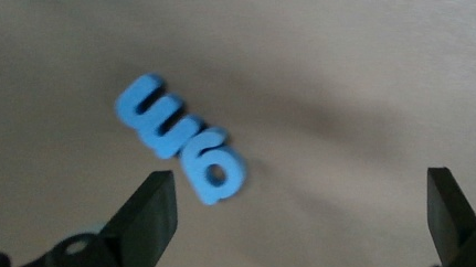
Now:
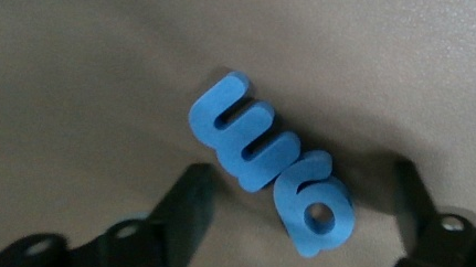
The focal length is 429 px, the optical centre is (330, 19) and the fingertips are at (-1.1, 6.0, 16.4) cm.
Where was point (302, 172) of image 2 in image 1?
[201, 142]
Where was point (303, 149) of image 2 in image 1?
[202, 125]
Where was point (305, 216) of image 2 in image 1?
[205, 175]
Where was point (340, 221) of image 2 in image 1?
[232, 176]
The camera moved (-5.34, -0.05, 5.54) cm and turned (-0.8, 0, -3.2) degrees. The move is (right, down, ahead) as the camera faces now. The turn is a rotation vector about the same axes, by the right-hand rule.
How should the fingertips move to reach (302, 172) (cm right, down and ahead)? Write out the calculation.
Match in image 1: (201, 142)
Lens distortion: small
Without the rotation = (201, 142) rotated by (0.8, 0, 3.2) degrees = (195, 128)
Disparity in x = 195 - 302 = -107 px
Pixels from centre = 195 - 330 = -135 px
Depth = (focal length * move right - pixels from centre * move ahead) / disparity = (429 * (-5.34) - (-135) * 5.54) / (-107) = (-2290.86 - (-747.9)) / (-107) = -1542.96 / (-107) = 14.4 cm
Right of the camera = (x - centre x) * depth / focal length = (302 - 330) * 14.4 / 429 = -0.9 cm
Down from the camera = (y - centre y) * depth / focal length = (172 - 19) * 14.4 / 429 = 5.1 cm
From the fingertips = (right, down, depth) - fingertips = (-0.9, 5.1, 14.4) - (-1.1, 6.0, 16.4) = (0.2, -0.9, -2.0) cm
Between the fingers? maybe
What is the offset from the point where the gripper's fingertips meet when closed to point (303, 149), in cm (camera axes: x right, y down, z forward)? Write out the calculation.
Match in image 1: (202, 125)
Lens distortion: small
Without the rotation = (202, 125) rotated by (0.8, 0, 3.2) degrees = (197, 111)
Disparity in x = 197 - 303 = -106 px
Pixels from centre = 197 - 330 = -133 px
Depth = (focal length * move right - pixels from centre * move ahead) / disparity = (429 * (-5.34) - (-133) * 5.54) / (-106) = (-2290.86 - (-736.82)) / (-106) = -1554.04 / (-106) = 14.7 cm
Right of the camera = (x - centre x) * depth / focal length = (303 - 330) * 14.7 / 429 = -0.9 cm
Down from the camera = (y - centre y) * depth / focal length = (149 - 19) * 14.7 / 429 = 4.5 cm
From the fingertips = (right, down, depth) - fingertips = (-0.9, 4.5, 14.7) - (-1.1, 6.0, 16.4) = (0.2, -1.5, -1.7) cm
Between the fingers? maybe
